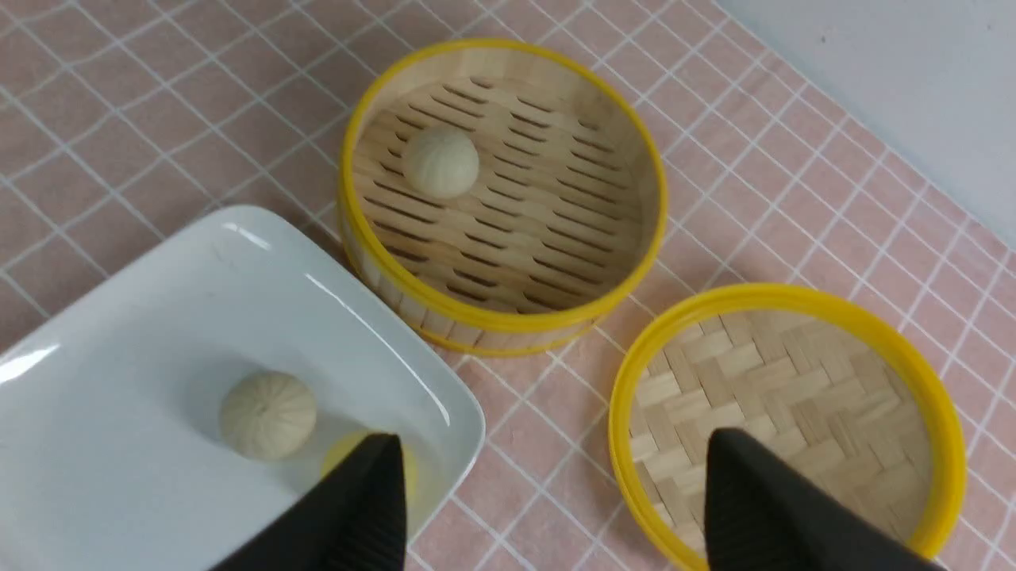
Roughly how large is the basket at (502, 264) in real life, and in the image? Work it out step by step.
True size ≈ 21.6 cm
Edges: (379, 76), (611, 308)
Size in pixels = √((611 − 379)² + (308 − 76)²) = 328 px
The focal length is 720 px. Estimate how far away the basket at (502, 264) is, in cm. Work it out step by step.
Depth = focal length × true size ÷ size in pixels = 720 × 21.6 ÷ 328 = 47.4 cm
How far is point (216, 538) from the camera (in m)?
0.410
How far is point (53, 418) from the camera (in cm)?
41.1
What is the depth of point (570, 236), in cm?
51.4
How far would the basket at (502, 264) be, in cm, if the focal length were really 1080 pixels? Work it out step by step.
Depth = focal length × true size ÷ size in pixels = 1080 × 21.6 ÷ 328 = 71.1 cm
